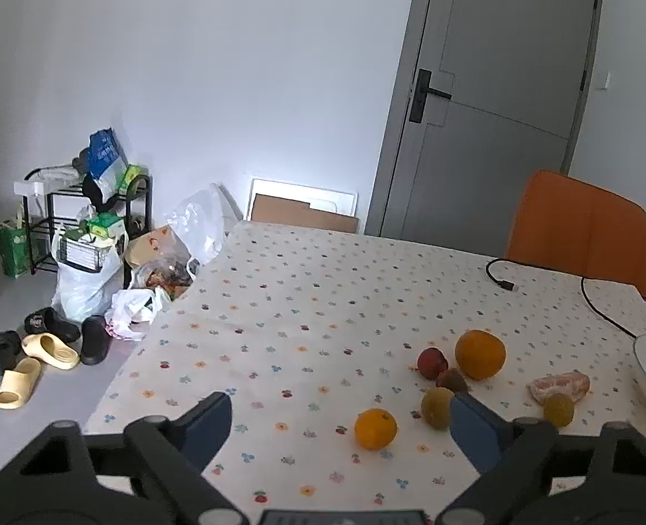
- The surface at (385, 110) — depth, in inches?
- 64.8 inches
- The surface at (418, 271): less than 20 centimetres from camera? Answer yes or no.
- no
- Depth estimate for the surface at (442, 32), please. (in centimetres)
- 149.3 centimetres
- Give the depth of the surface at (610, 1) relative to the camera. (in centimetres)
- 128.0 centimetres
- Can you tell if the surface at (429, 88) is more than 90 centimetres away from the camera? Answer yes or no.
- yes
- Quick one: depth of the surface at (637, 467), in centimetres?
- 6.4 centimetres
